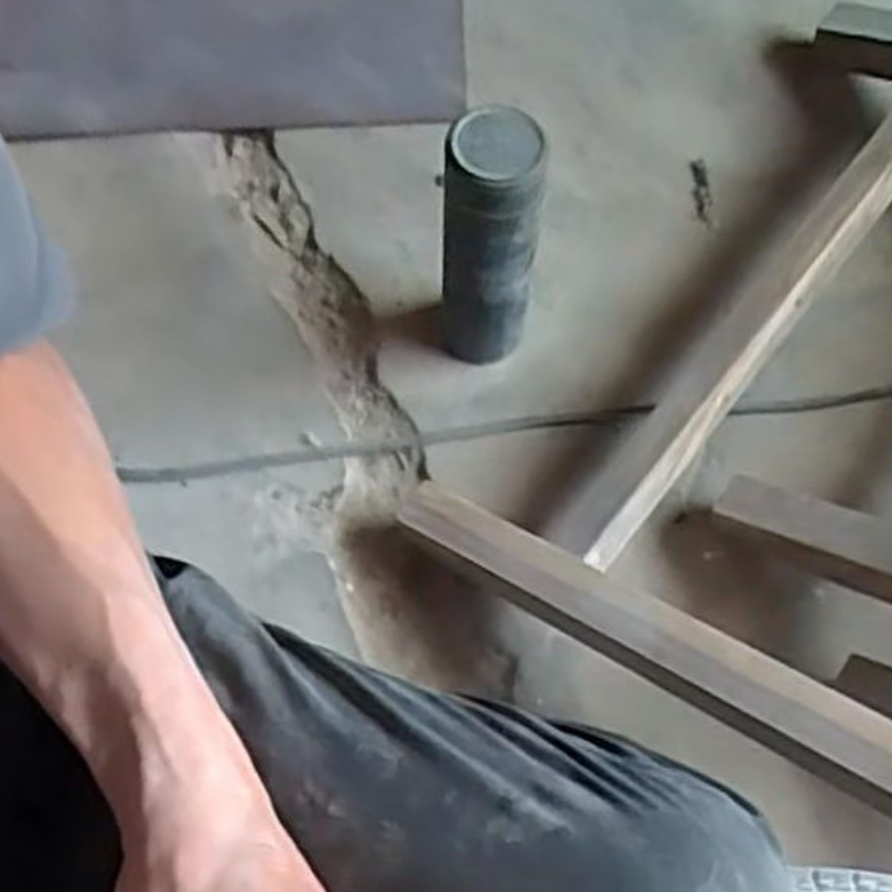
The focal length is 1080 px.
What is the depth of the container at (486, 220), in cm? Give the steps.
Edges: (501, 106), (475, 366)
Physical size ~ 19.4 cm
Size in pixels = sqrt((501 - 475)**2 + (366 - 106)**2) = 261 px
Distance from the camera = focal length * physical size / size in pixels = 1080 * 19.4 / 261 = 80.3 cm
